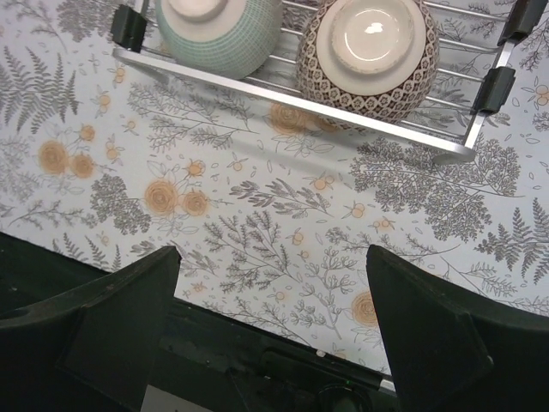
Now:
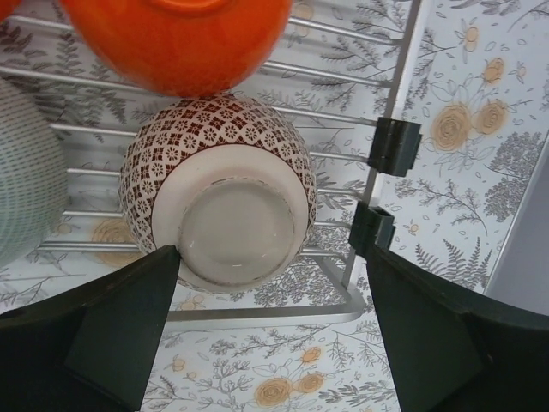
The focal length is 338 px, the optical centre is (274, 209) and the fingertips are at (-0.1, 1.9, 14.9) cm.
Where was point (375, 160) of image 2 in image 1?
[504, 35]
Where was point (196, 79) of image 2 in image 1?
out of view
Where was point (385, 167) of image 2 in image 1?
[512, 28]
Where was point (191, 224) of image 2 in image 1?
[344, 20]
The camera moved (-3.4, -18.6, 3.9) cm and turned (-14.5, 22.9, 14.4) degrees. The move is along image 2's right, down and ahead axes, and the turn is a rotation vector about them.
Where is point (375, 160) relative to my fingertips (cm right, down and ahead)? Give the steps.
Same point in image 1: (504, 35)
Lens distortion: small
Without the rotation = (504, 35) rotated by (14.5, -22.9, -14.4) degrees = (307, -92)
Parallax in y = -92 - 160 = -252 px
Pixels from centre = -92 - 209 = -301 px
Depth = (focal length * move down - pixels from centre * move ahead) / parallax = (338 * (-18.6) - (-301) * 3.9) / (-252) = (-6286.8 - (-1173.9)) / (-252) = -5112.9 / (-252) = 20.3 cm
Right of the camera = (x - centre x) * depth / focal length = (375 - 274) * 20.3 / 338 = 6.1 cm
Down from the camera = (y - centre y) * depth / focal length = (160 - 209) * 20.3 / 338 = -2.9 cm
From the fingertips = (right, down, depth) - fingertips = (6.1, -2.9, 20.3) - (-0.1, 1.9, 14.9) = (6.2, -4.8, 5.4) cm
Between the fingers? no
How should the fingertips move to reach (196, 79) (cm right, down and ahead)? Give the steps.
Same point in image 1: out of view, so can't triangulate
Depth by eye ~ 14.3 cm
Right of the camera = (x - centre x) * depth / focal length = (196 - 274) * 14.3 / 338 = -3.3 cm
Down from the camera = (y - centre y) * depth / focal length = (79 - 209) * 14.3 / 338 = -5.5 cm
From the fingertips = (right, down, depth) - fingertips = (-3.3, -5.5, 14.3) - (-0.1, 1.9, 14.9) = (-3.2, -7.4, -0.6) cm
Between the fingers? no
